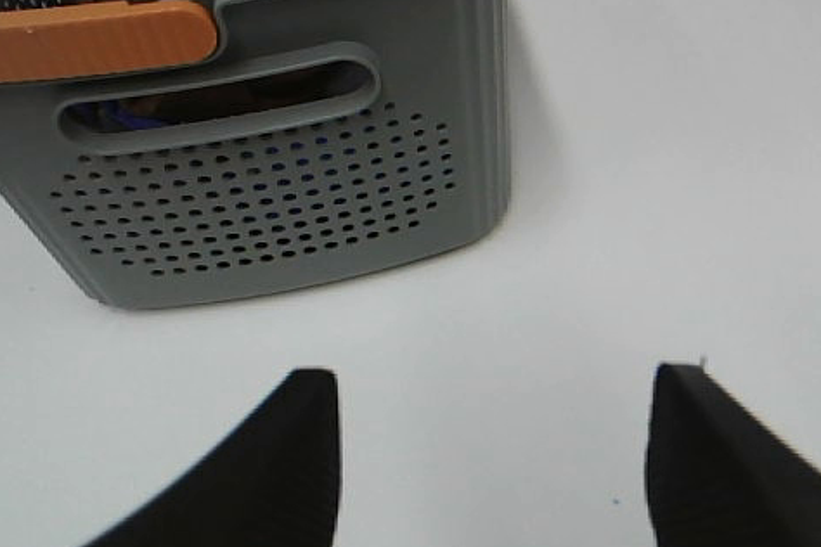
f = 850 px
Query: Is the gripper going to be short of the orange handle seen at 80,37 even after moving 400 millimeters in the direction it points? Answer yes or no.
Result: no
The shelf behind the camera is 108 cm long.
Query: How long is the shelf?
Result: 108 cm
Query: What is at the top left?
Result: A grey plastic basket with an orange part
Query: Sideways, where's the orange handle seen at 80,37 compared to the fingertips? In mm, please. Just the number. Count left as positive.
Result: 135
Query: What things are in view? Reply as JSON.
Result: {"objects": ["grey perforated plastic basket", "orange handle or clip", "white surface", "two black gripper fingers"]}
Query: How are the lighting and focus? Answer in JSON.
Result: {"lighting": "fairly even, with soft shadows", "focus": "slightly soft"}
